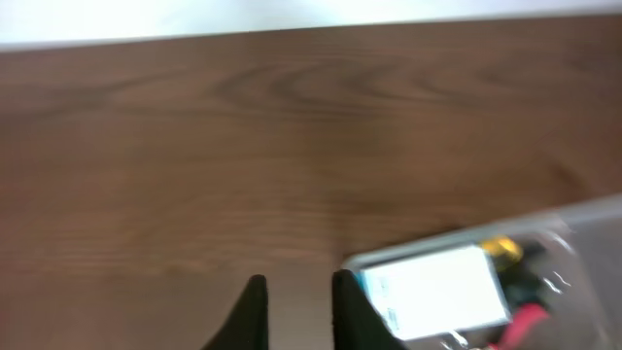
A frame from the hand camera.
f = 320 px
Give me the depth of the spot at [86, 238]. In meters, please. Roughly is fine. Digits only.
0.41

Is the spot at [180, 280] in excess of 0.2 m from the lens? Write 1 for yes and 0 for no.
1

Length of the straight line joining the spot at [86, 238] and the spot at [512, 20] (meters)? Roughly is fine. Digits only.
0.70

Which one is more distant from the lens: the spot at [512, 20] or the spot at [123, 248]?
spot at [512, 20]

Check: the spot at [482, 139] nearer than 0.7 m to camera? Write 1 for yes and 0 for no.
1

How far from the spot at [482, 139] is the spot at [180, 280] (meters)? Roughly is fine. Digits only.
0.44

